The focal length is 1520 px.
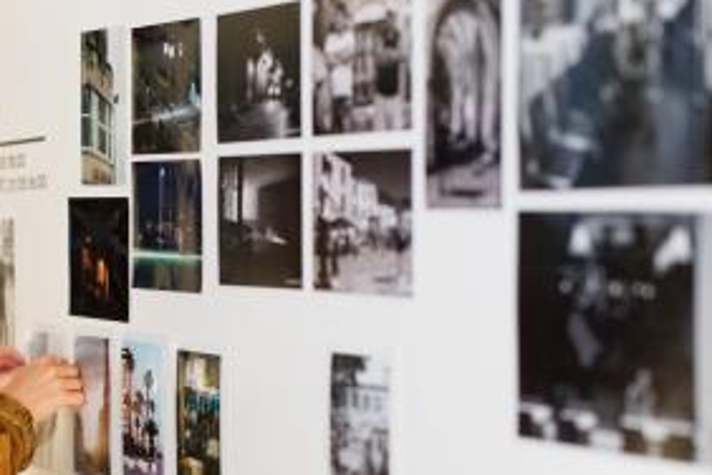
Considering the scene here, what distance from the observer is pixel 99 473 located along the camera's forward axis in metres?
2.50

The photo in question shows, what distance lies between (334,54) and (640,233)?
0.56 meters

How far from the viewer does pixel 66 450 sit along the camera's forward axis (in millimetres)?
2615

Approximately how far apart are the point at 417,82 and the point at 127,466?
93 centimetres

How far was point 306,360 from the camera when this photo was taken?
6.63ft

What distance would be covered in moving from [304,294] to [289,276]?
38mm

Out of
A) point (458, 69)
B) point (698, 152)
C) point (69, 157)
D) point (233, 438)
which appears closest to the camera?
point (698, 152)

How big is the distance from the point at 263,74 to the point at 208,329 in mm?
394

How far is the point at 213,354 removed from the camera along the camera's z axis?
2196mm

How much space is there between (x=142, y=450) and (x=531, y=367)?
35.4 inches

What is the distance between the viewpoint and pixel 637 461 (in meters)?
1.56

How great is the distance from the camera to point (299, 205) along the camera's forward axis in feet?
6.57

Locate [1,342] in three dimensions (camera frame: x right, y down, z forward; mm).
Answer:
(-660, 194, 2794)

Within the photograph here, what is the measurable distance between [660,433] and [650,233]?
0.65 ft

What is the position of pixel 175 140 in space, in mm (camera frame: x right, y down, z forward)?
(-268, -144, 2254)

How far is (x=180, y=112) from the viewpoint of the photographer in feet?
7.36

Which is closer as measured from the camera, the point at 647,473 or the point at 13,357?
the point at 647,473

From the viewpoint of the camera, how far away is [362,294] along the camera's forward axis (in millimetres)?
1915

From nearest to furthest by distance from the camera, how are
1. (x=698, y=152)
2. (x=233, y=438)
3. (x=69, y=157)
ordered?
(x=698, y=152) → (x=233, y=438) → (x=69, y=157)

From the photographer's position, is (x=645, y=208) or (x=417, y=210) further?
(x=417, y=210)

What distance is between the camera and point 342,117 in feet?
6.30

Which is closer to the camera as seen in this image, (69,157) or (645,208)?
(645,208)

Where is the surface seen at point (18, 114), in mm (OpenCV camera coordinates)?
(-604, -220, 2714)
